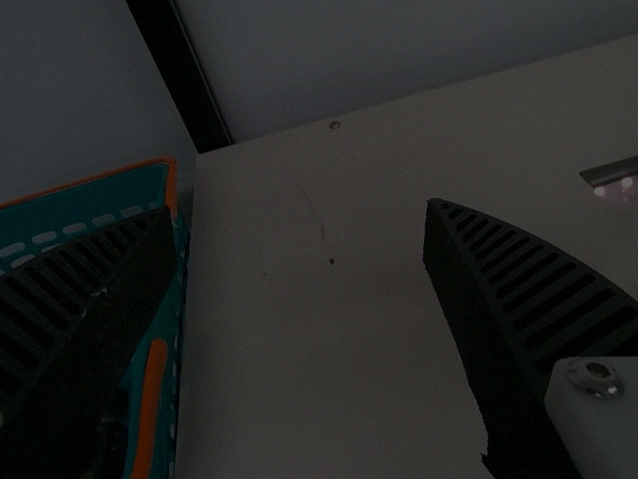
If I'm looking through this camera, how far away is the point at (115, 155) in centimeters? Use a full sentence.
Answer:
The camera's distance to the point at (115, 155) comes out to 59.1 cm.
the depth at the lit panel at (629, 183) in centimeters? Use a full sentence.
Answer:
From the lens, the lit panel at (629, 183) is about 38.1 cm away.
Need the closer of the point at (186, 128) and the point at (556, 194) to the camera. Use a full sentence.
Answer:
Checking the point at (186, 128) against the point at (556, 194), the one with less depth is the point at (556, 194).
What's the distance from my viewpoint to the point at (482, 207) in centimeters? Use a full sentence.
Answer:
Judging by eye, the point at (482, 207) is 39.7 cm from the camera.
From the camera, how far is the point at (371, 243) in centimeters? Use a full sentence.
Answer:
From where the picture was taken, the point at (371, 243) is about 39.6 cm away.
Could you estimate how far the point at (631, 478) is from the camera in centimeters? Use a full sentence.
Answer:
The point at (631, 478) sits 5.6 cm from the camera.
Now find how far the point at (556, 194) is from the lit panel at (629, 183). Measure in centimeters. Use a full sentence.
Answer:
Taking depth into account, the lit panel at (629, 183) and the point at (556, 194) are 6.2 cm apart.
